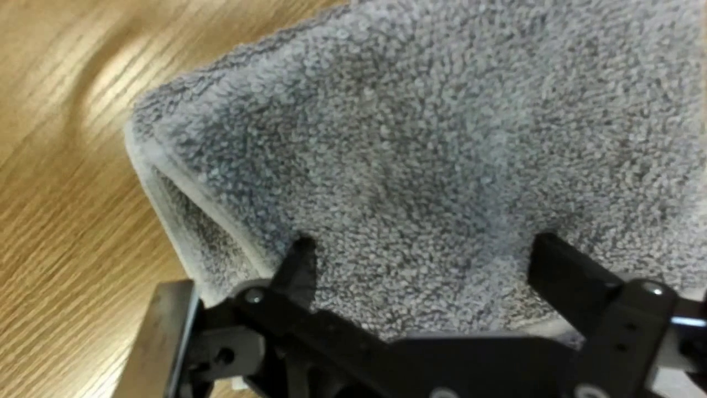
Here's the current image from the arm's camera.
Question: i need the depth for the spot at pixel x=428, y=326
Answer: About 16.6 centimetres

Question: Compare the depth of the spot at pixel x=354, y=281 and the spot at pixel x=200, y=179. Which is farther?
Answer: The spot at pixel x=354, y=281

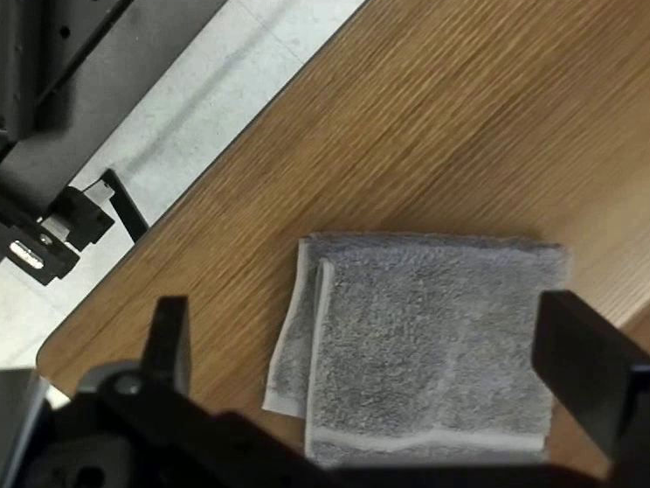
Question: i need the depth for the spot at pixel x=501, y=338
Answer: About 44.0 centimetres

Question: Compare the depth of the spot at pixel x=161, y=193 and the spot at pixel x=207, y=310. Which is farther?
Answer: The spot at pixel x=161, y=193

